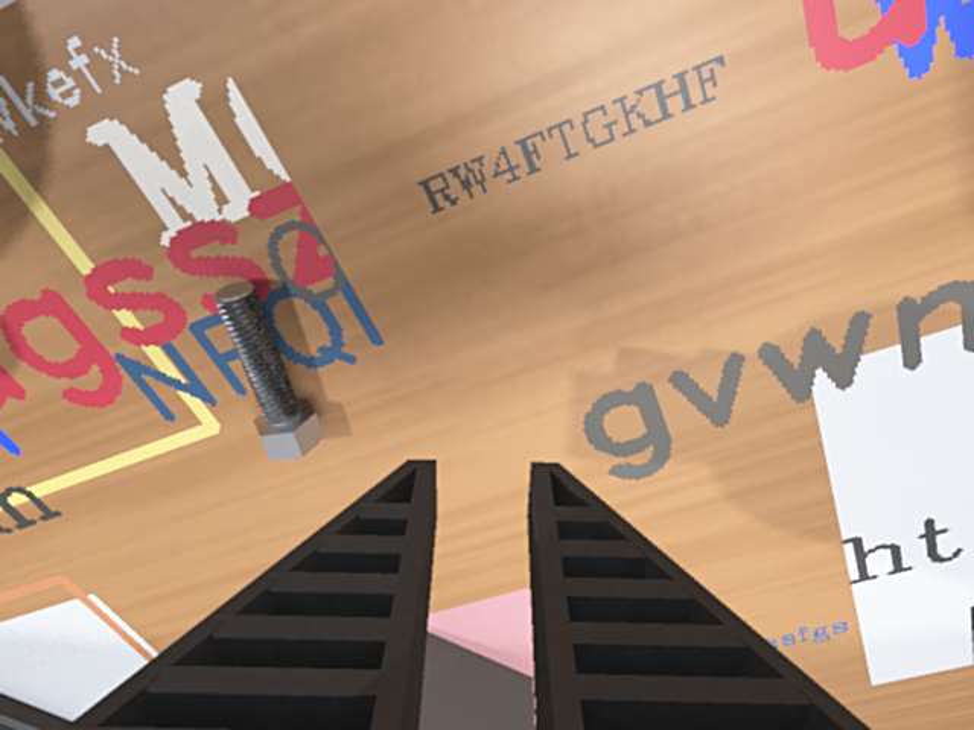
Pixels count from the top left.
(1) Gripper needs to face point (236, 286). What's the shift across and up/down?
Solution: left: 4.9 centimeters; up: 0.8 centimeters
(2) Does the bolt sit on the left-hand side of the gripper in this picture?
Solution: yes
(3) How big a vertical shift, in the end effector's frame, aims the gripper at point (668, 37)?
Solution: up: 5.2 centimeters
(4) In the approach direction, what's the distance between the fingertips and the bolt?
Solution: approximately 4.5 centimeters
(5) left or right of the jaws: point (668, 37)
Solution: right
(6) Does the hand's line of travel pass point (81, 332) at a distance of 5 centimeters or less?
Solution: no
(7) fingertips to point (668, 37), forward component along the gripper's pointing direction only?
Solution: approximately 5.3 centimeters
